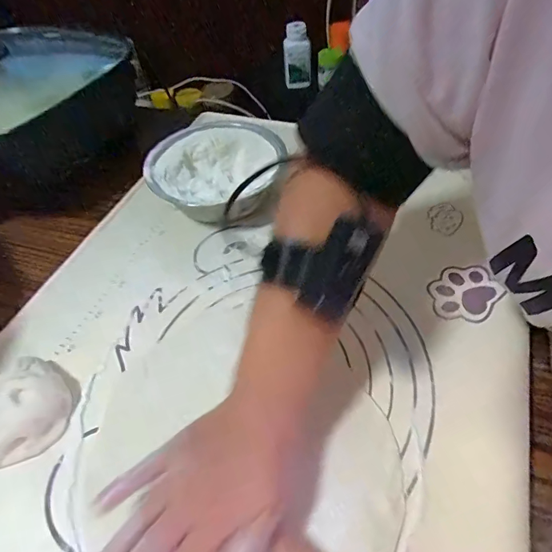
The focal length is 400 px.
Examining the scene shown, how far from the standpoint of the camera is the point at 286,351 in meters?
0.30

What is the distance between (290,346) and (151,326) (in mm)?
173

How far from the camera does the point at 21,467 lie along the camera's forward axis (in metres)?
0.33

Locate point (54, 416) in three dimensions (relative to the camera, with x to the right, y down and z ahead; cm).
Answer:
(-18.9, 12.0, 34.4)

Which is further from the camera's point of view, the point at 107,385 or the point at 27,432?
the point at 107,385

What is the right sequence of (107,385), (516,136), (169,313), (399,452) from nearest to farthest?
1. (516,136)
2. (399,452)
3. (107,385)
4. (169,313)

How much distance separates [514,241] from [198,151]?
38.7cm

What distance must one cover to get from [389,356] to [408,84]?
237 mm

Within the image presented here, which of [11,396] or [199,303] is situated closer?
[11,396]

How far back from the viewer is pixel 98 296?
441 mm

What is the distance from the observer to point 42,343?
1.279 feet

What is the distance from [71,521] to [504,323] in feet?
1.31

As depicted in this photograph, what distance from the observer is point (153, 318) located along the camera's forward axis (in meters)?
0.41

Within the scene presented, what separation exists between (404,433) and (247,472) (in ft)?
0.45

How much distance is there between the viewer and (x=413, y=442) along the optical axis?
324mm

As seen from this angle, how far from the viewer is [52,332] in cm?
40.2

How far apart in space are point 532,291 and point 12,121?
2.294 ft

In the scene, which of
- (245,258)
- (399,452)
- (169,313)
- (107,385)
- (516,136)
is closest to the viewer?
(516,136)

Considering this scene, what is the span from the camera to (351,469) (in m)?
0.32

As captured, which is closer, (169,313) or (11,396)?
(11,396)

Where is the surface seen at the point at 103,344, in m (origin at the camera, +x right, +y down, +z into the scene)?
(-0.173, 0.068, 0.404)

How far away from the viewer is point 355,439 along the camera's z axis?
1.078 ft

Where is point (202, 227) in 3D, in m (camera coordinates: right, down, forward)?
(-0.090, -0.059, 0.493)
